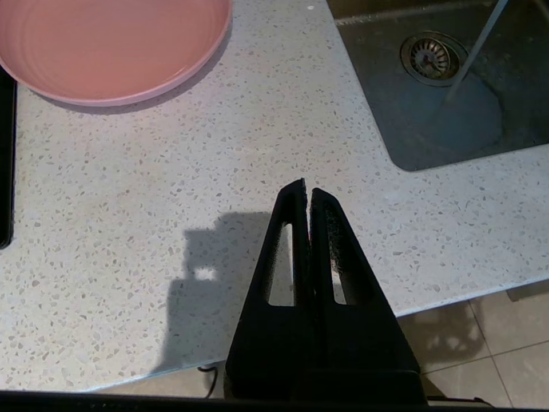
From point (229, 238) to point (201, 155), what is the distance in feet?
0.244

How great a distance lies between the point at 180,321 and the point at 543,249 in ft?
0.895

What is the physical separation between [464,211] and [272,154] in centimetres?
15.7

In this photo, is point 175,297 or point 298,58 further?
point 298,58

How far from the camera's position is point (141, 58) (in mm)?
336

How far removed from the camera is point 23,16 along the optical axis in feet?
1.098

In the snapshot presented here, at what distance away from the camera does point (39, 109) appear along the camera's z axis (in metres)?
0.313

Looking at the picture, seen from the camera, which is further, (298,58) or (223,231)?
(298,58)

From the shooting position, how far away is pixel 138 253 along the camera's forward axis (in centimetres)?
26.9

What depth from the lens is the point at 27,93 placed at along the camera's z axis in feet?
1.047

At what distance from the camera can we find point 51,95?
0.295m

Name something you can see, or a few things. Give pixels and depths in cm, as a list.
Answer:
- pink plate [107,48]: 33.9 cm

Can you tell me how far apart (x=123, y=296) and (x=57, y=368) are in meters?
0.059

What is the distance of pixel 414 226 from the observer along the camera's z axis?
28.5cm

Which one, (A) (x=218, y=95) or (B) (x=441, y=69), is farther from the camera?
(B) (x=441, y=69)

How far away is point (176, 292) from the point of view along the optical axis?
0.260 meters

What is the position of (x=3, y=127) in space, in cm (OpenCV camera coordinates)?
(-22.2, -6.4, 30.2)

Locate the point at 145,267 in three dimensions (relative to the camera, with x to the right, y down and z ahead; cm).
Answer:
(-9.2, 4.4, 26.5)
